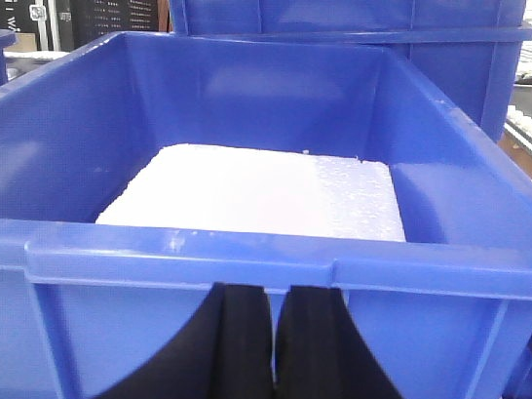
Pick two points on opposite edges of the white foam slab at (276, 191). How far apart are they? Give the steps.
Physical size ≈ 24.7 cm
Edges: (129, 183), (395, 198)
Size in pixels = √((395 − 129)² + (198 − 183)²) = 266 px
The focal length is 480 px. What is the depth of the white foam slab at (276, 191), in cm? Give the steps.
Distance from the camera = focal length × physical size / size in pixels = 480 × 24.7 / 266 = 44.6 cm
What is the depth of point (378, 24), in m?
0.592
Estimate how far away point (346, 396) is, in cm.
8.0
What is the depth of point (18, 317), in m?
0.224
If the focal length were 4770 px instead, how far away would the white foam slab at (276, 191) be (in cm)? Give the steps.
Distance from the camera = focal length × physical size / size in pixels = 4770 × 24.7 / 266 = 442.9 cm
